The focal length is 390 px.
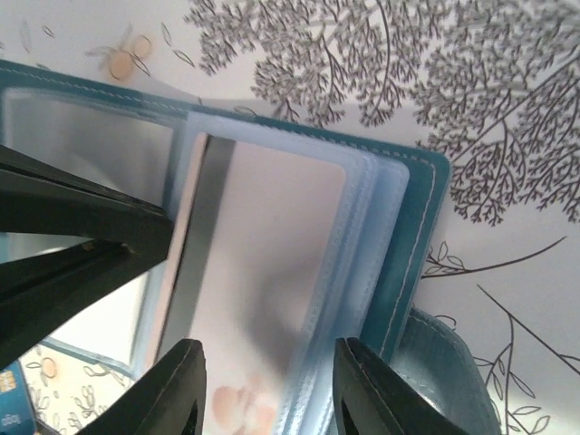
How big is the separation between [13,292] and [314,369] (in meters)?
0.09

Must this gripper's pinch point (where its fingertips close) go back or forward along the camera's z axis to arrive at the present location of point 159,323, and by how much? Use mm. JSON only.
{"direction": "forward", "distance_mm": 30}

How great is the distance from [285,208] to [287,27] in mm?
57

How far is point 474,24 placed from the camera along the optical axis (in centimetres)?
10.2

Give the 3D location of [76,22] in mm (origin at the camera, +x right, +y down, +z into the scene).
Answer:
(-84, -77, 147)

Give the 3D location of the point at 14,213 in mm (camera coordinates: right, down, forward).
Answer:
(-63, -1, 85)

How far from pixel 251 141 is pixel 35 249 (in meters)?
0.08

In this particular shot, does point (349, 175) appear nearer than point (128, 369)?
Yes

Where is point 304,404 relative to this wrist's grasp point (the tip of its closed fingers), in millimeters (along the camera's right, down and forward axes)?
(8, 16, 11)

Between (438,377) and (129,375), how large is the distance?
109 mm

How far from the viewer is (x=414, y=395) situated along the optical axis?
65 mm

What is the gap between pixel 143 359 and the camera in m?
0.13

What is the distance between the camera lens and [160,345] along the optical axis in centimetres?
12.5

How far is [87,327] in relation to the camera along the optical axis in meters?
0.14

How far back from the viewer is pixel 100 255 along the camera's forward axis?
0.387 ft

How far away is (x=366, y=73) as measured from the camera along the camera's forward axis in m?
0.11

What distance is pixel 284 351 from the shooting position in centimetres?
10.7

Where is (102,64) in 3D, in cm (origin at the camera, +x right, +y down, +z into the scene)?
(-7.1, -5.8, 14.4)

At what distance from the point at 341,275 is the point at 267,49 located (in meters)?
0.07

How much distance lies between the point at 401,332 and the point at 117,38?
0.14 m

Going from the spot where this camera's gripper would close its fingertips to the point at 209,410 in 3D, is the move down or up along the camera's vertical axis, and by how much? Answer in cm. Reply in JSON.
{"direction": "down", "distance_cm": 2.2}

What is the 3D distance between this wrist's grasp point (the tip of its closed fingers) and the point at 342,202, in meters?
0.04

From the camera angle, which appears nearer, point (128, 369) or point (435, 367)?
point (435, 367)

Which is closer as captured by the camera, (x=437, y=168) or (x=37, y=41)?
(x=437, y=168)

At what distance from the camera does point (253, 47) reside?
123 mm

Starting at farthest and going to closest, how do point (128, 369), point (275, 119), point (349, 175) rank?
1. point (128, 369)
2. point (275, 119)
3. point (349, 175)

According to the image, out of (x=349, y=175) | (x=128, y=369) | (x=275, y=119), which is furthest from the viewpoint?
(x=128, y=369)
